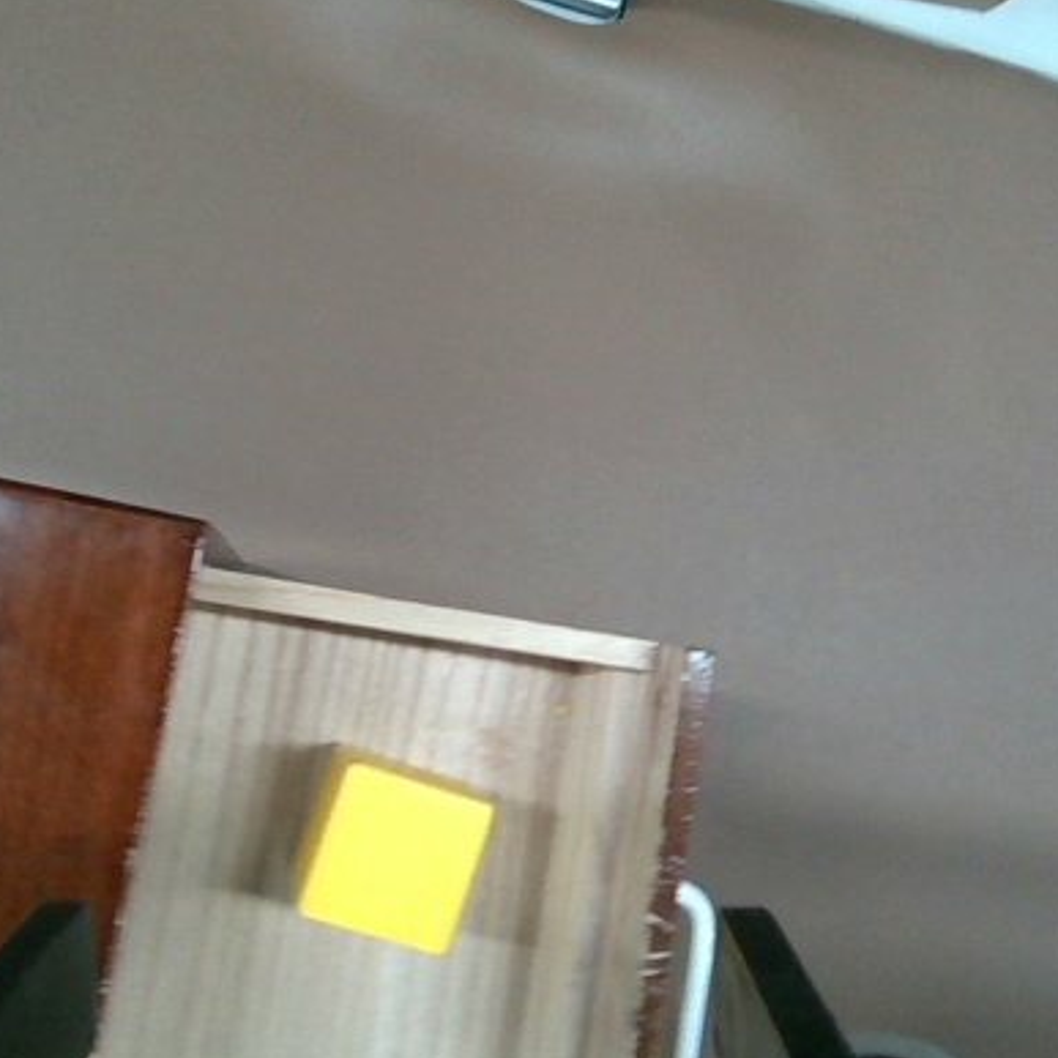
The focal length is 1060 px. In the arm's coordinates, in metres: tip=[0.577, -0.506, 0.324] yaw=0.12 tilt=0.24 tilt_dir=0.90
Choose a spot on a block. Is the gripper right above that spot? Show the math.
Block: at (395, 851)
Spot straight below the gripper: (348, 807)
Gap right in the picture ≈ 0.014 m
Gap up in the picture ≈ -0.015 m
Picture right, in the arm's axes = (cos(yaw), sin(yaw)) = (cos(0.12), sin(0.12)) = (0.993, 0.120)
Picture up, in the arm's axes = (-sin(yaw), cos(yaw)) = (-0.120, 0.993)
Move = gap right · picture right + gap up · picture up = 0.014 · (0.993, 0.120) + (-0.015) · (-0.120, 0.993) = (0.016, -0.013) m
New position = tip + move = (0.577, -0.506) + (0.016, -0.013) = (0.593, -0.519) m
Length of the move = √(0.016² + (-0.013)²) = 0.021 m
Lined up (within 0.02 m)? 0.021 ≥ 0.02, so no
